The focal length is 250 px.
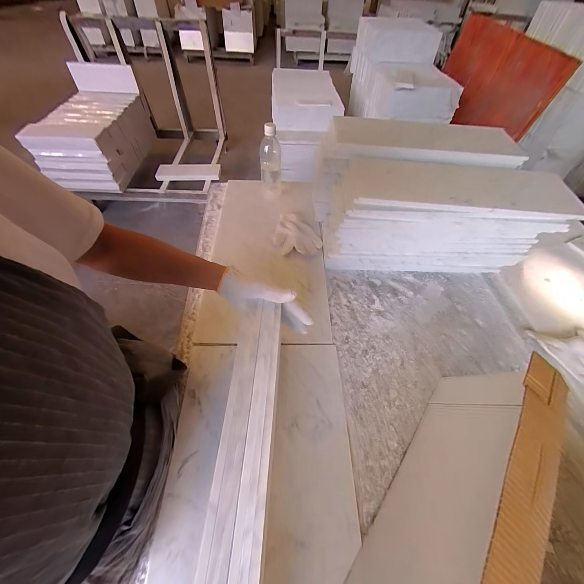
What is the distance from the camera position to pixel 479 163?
54.6cm

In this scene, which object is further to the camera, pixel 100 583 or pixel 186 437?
pixel 186 437

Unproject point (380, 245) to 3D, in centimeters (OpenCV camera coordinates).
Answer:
(20.4, -10.5, 57.3)

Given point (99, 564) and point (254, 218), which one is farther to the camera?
point (254, 218)

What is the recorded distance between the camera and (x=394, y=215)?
19.77 inches

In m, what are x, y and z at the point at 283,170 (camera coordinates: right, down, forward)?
(-0.065, -0.893, 1.840)

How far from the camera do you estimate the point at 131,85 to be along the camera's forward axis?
2.07 metres

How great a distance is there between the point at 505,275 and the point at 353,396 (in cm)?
54.2

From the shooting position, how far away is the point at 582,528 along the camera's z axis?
400 mm

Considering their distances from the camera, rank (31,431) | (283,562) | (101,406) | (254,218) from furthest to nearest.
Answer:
(254,218)
(283,562)
(101,406)
(31,431)

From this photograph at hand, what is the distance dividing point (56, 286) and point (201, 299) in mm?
415

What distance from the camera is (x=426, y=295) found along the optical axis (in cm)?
63.8

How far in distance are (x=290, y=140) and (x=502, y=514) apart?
1985 millimetres

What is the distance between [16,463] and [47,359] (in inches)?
2.44

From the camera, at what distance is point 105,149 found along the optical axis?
173.6cm

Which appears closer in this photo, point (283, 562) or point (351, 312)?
point (283, 562)

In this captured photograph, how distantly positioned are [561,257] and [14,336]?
1.10 m

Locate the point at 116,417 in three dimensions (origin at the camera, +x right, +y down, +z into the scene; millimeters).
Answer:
(-166, 119, 237)

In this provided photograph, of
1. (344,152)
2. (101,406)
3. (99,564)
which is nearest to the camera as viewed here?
(101,406)

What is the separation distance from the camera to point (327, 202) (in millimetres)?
691

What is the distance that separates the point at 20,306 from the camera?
0.17 meters

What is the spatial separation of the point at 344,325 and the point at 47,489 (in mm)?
509

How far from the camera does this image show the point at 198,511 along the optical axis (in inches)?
15.18
